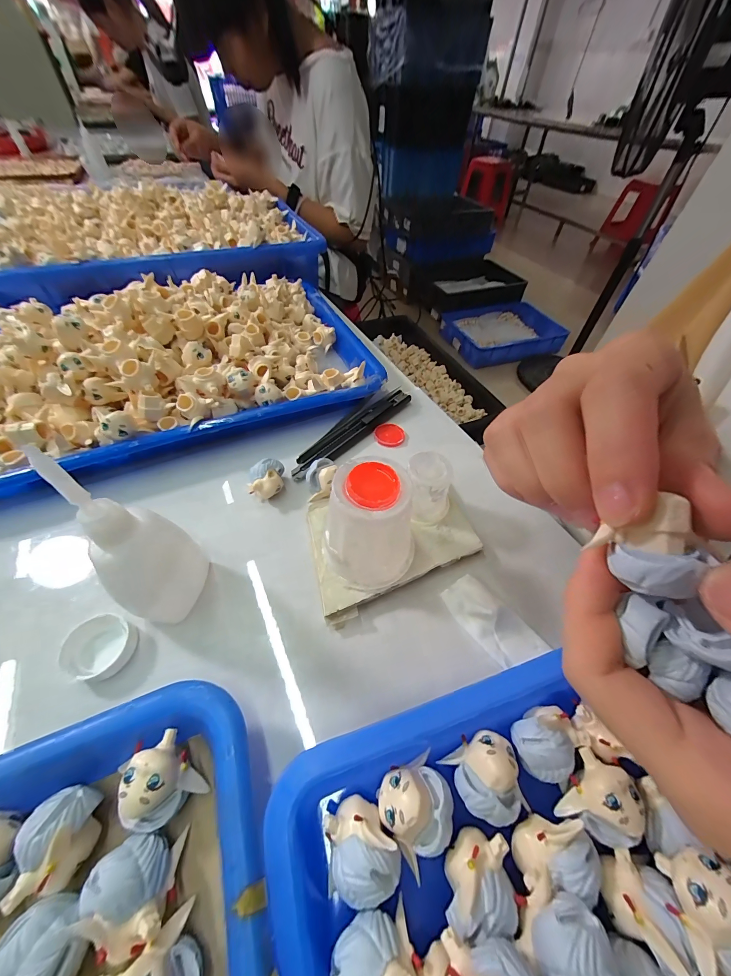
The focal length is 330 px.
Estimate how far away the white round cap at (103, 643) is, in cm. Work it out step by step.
Edges: (60, 646), (137, 646)
Physical size across the view ~ 3.9 cm
Apparent size = 137 - 60 = 77 px
Distance = focal length * physical size / apparent size = 330 * 3.9 / 77 = 16.7 cm
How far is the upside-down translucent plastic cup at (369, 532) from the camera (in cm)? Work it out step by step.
Edges: (369, 459), (369, 591)
Physical size across the view ~ 7.3 cm
Apparent size = 591 - 459 = 132 px
Distance = focal length * physical size / apparent size = 330 * 7.3 / 132 = 18.2 cm
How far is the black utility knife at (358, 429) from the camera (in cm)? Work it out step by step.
Edges: (291, 475), (402, 391)
Physical size across the view ~ 11.9 cm
Apparent size = sqrt((402 - 291)**2 + (475 - 391)**2) = 139 px
Distance = focal length * physical size / apparent size = 330 * 11.9 / 139 = 28.3 cm
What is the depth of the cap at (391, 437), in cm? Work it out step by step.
Edges: (373, 435), (406, 435)
Physical size across the view ~ 2.8 cm
Apparent size = 406 - 373 = 33 px
Distance = focal length * physical size / apparent size = 330 * 2.8 / 33 = 28.0 cm
